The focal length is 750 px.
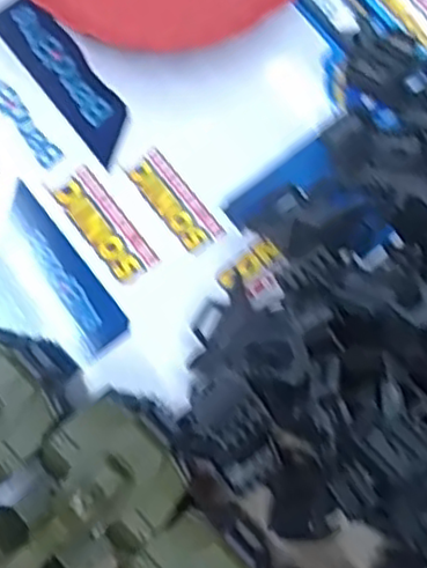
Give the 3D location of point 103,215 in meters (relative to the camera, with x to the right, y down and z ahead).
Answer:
(-0.077, -0.048, 0.526)

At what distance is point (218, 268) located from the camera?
1.734ft

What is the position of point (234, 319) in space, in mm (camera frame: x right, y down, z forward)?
(14, 24, 516)

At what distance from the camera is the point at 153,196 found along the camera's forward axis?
0.534m

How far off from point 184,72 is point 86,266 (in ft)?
0.524

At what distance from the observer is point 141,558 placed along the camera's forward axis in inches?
17.23

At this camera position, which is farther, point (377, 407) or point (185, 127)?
point (185, 127)

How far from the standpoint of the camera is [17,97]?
0.538 meters

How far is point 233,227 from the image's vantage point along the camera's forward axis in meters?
0.535

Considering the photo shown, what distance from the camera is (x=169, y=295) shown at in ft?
1.709

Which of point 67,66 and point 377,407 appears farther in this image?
point 67,66

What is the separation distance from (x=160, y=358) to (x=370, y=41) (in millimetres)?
286

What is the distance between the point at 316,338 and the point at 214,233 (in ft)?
0.361

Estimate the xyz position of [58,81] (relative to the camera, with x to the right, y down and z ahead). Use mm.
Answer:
(-114, -149, 541)

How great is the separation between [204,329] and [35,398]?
0.125 m

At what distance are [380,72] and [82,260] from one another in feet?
0.833

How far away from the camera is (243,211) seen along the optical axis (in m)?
0.536

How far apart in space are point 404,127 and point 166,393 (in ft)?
0.812

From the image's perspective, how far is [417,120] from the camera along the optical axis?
20.67 inches

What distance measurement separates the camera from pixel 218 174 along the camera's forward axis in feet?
1.770
